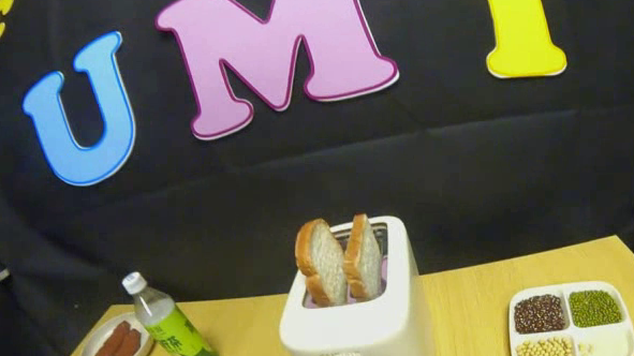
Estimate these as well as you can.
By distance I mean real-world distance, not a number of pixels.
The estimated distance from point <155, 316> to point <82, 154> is 0.45 metres.
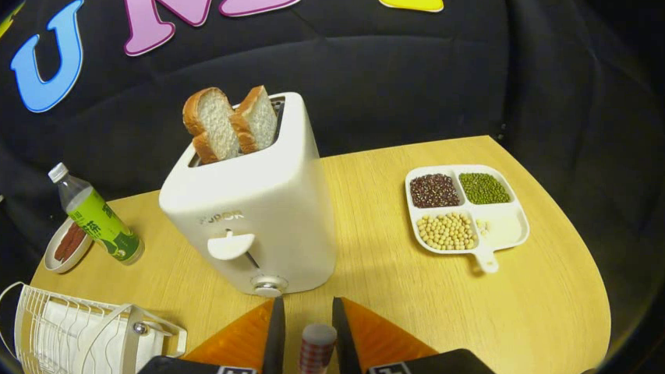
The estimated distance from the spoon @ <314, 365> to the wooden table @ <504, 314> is 0.21 metres.
